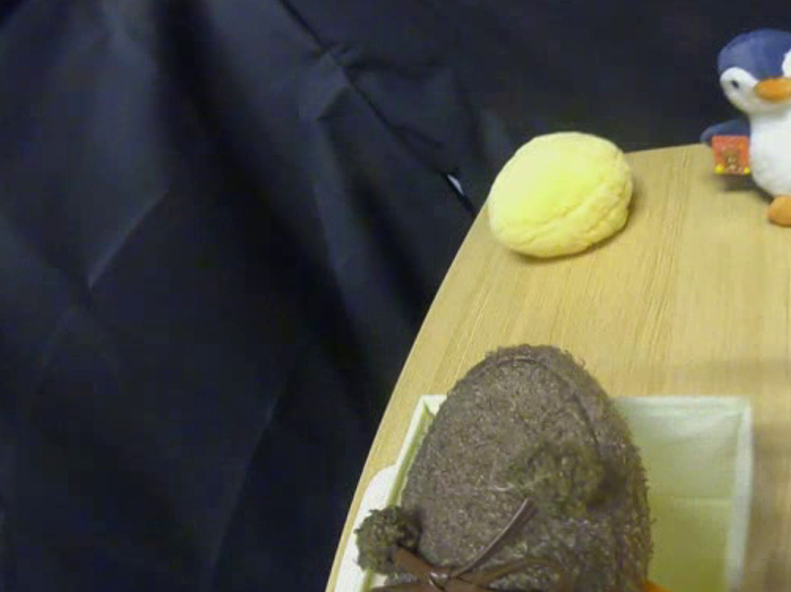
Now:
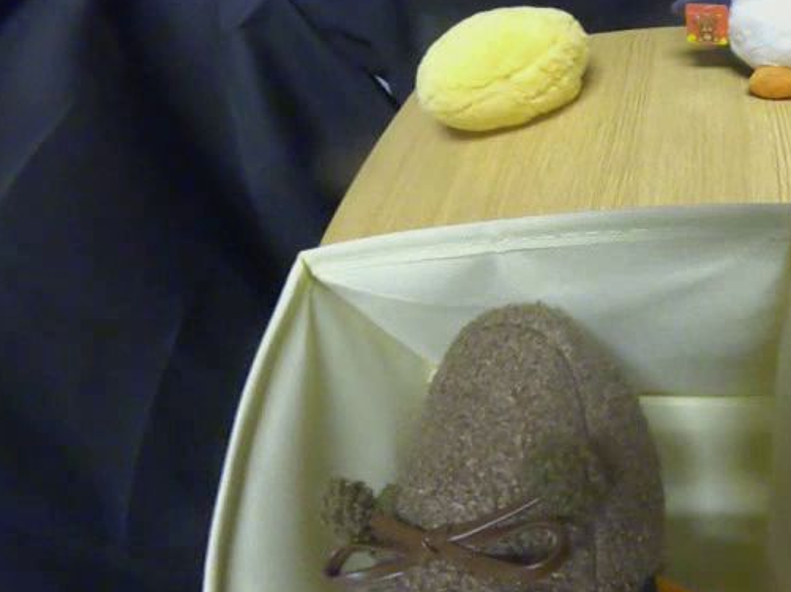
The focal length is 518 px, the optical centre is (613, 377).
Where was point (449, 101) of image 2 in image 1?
[516, 234]
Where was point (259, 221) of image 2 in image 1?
[348, 311]
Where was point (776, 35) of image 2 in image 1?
[788, 167]
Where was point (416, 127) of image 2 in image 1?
[489, 248]
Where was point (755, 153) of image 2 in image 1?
[770, 284]
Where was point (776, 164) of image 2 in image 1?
[786, 295]
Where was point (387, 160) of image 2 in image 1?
[466, 276]
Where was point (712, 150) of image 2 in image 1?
[735, 281]
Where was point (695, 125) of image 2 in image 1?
[722, 256]
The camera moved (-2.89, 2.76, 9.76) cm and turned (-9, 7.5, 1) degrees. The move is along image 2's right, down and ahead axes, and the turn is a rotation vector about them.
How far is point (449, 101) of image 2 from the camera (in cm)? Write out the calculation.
Match in image 1: (516, 234)
Lens distortion: too large to triangulate
Depth by eye ≈ 38.9 cm
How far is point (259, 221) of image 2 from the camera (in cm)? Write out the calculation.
Match in image 1: (348, 311)
Lens distortion: too large to triangulate
Depth by eye ≈ 71.5 cm
